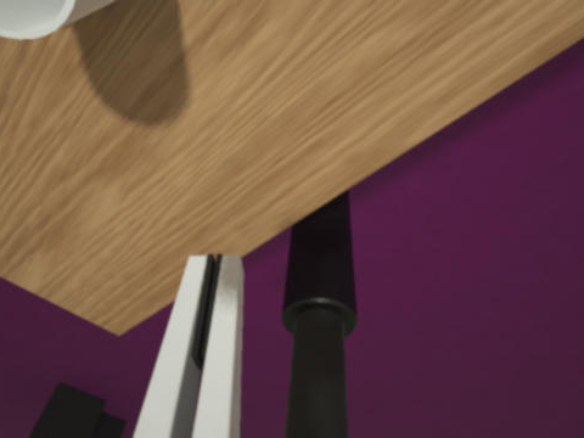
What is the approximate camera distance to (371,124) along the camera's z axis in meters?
0.290

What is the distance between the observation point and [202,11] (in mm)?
247

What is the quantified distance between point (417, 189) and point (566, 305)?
0.951 metres

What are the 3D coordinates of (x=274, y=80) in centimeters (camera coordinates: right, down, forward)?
(-1.2, -10.2, 27.4)

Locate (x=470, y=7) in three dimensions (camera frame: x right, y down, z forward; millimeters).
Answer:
(113, -133, 233)

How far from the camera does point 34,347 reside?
2.176m

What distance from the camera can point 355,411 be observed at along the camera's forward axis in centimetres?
244.1

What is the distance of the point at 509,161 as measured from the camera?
1150 millimetres

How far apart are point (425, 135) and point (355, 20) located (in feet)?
0.338

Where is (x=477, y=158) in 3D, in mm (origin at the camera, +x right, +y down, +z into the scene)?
(579, -189, 1153)

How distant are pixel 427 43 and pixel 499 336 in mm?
1889

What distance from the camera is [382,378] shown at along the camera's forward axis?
2123 millimetres

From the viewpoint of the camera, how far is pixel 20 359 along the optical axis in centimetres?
229.3

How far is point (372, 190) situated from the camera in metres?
1.262

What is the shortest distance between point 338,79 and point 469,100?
0.097m

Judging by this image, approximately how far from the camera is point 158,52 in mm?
267
